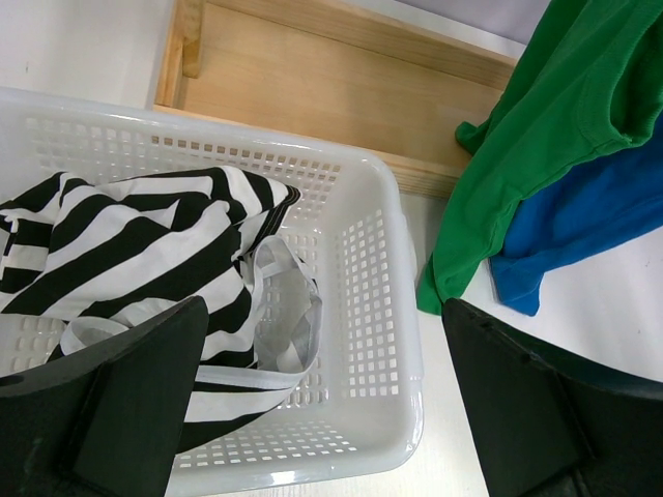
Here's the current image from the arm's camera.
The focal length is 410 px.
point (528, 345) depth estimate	9 centimetres.
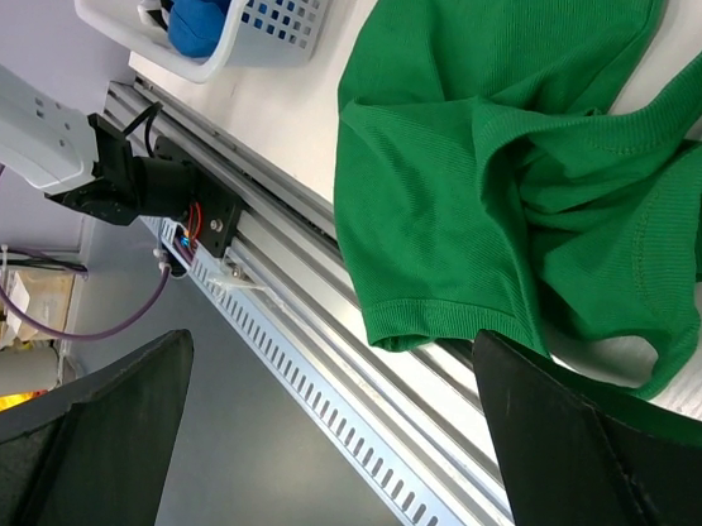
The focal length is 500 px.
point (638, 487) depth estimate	7 centimetres.
